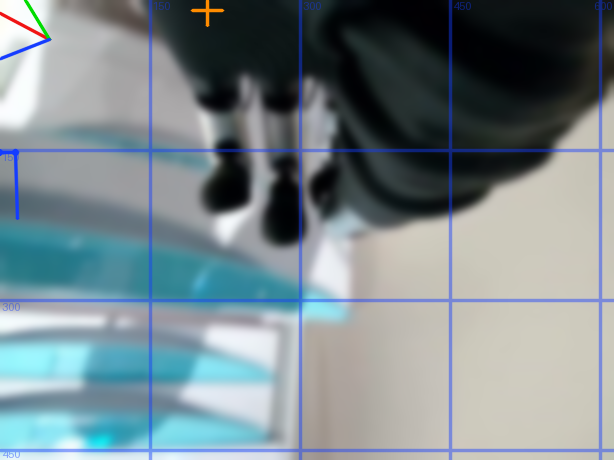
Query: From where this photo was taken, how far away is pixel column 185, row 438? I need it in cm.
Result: ~36.4 centimetres.
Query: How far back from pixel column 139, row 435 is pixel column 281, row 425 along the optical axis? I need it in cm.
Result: ~5.9 centimetres.
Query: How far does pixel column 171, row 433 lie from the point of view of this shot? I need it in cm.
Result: ~35.9 centimetres.
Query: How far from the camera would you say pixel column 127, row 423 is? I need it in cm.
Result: ~34.0 centimetres.
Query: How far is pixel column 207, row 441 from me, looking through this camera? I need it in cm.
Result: ~37.0 centimetres.
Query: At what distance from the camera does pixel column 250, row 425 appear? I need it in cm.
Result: ~39.3 centimetres.
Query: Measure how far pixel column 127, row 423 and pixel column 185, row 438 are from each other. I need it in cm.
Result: ~6.8 centimetres.
